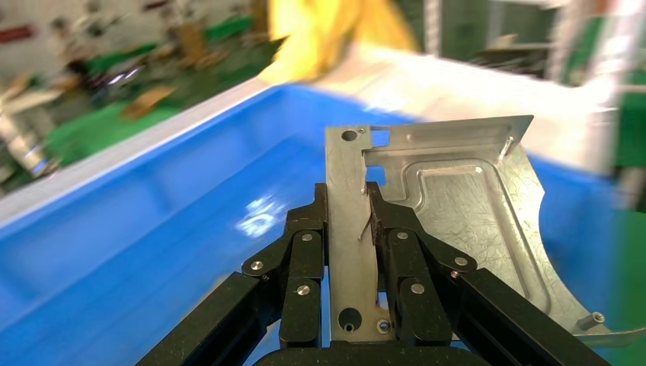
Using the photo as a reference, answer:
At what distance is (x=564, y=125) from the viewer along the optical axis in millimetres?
466

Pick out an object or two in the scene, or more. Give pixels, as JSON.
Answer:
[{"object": "blue bin", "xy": [260, 216]}]
